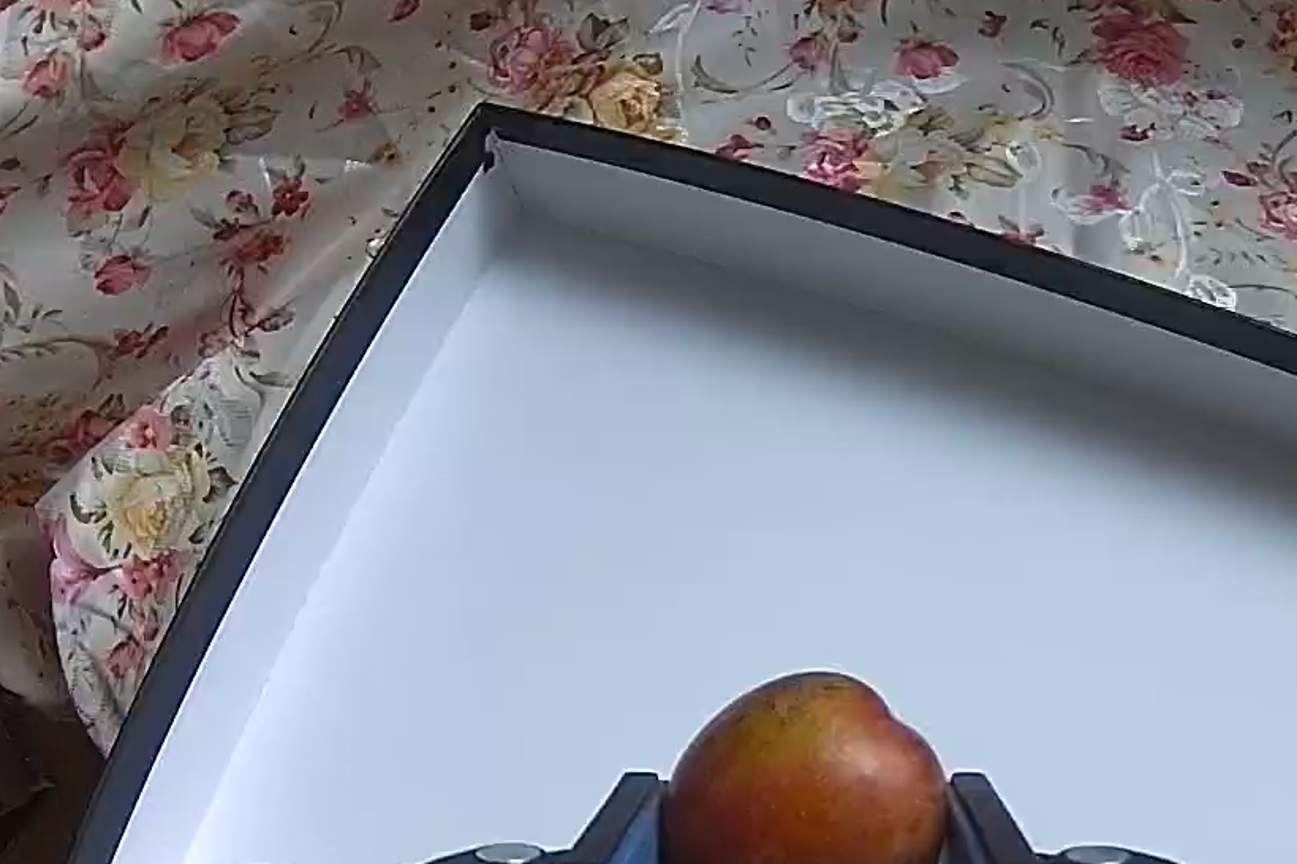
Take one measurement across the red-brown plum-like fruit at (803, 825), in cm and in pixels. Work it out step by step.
Real size ≈ 3.1 cm
Endpoints: (663, 842), (946, 808)
Apparent size = √((946 − 663)² + (842 − 808)²) = 285 px
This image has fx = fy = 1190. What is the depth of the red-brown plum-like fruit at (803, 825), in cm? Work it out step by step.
Distance = focal length × real size ÷ apparent size = 1190 × 3.1 ÷ 285 = 12.9 cm
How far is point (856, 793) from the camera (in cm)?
12.1
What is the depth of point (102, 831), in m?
0.209
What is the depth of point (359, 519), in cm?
27.0
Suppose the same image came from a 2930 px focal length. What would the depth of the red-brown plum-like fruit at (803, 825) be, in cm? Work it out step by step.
Distance = focal length × real size ÷ apparent size = 2930 × 3.1 ÷ 285 = 31.9 cm
